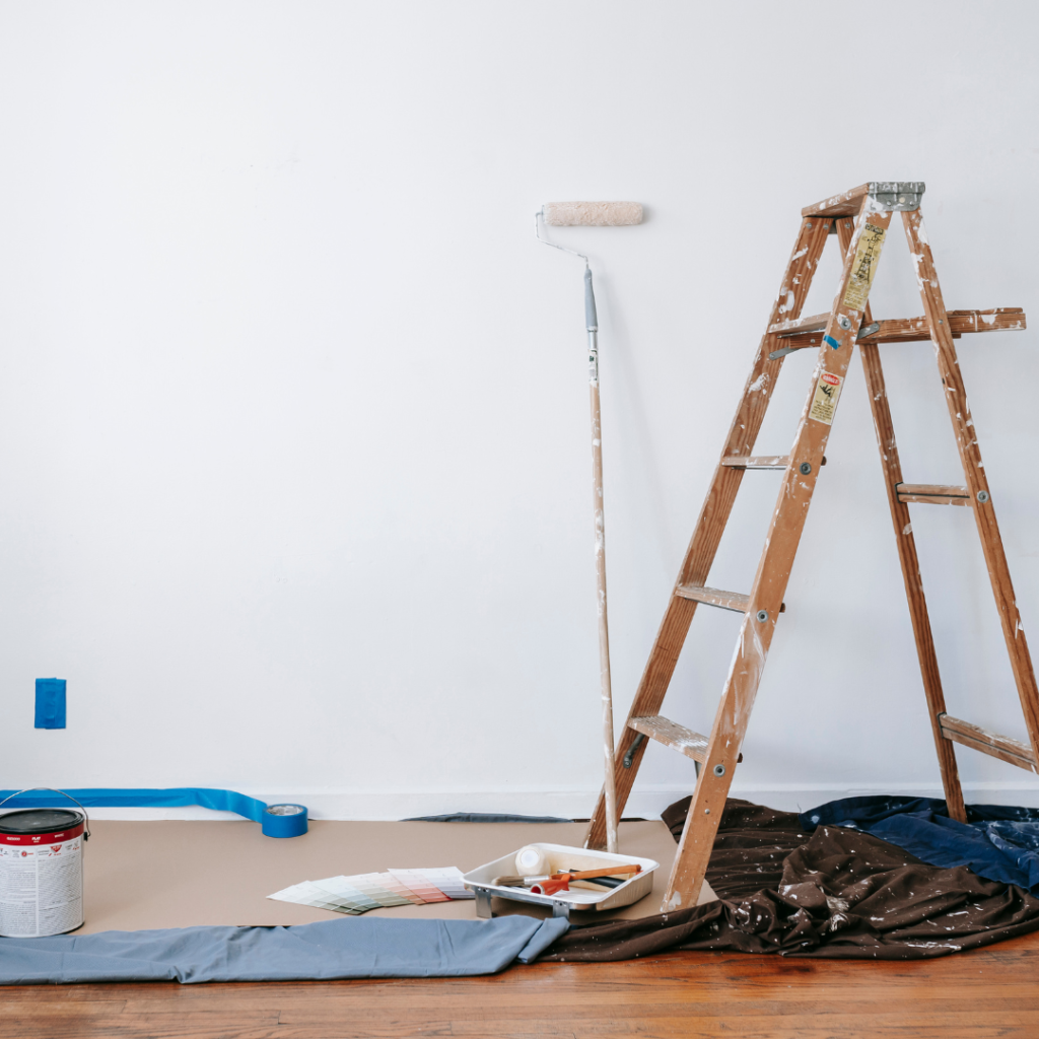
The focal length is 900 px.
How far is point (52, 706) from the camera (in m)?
2.291
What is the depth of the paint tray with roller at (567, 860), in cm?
179.8
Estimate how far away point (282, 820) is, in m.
2.186
